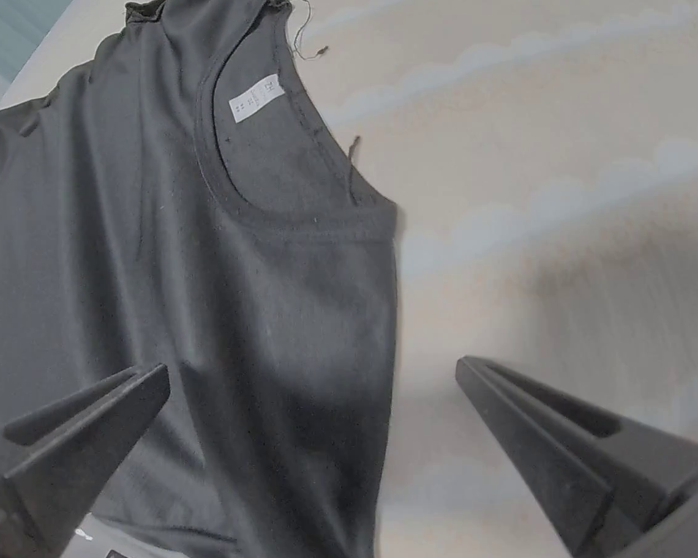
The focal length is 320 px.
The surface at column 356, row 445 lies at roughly 3.8 inches from the camera.
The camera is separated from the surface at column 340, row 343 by 4.2 inches.
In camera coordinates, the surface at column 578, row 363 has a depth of 3.4 inches.
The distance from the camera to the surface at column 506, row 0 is 4.8 inches.
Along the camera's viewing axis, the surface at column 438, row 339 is 4.0 inches out.
